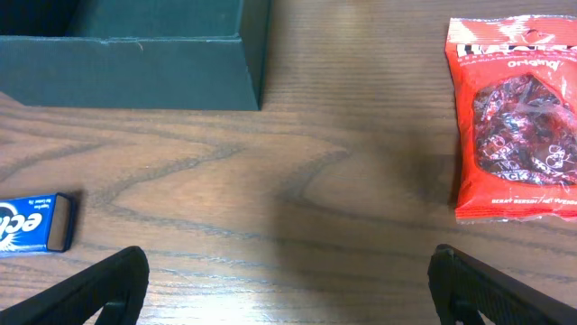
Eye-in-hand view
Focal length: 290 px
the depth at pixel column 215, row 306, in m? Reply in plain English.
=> Pixel column 215, row 306 is at a depth of 0.185 m.
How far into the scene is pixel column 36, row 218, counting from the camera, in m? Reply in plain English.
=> Relative to the camera, pixel column 36, row 218 sits at a depth of 0.187 m.
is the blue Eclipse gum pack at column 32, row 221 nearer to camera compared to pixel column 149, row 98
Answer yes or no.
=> yes
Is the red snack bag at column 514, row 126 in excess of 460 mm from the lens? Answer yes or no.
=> no
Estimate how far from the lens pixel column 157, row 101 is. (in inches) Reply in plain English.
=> The range from the camera to pixel column 157, row 101 is 9.0 in.
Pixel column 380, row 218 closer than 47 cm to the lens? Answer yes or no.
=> yes
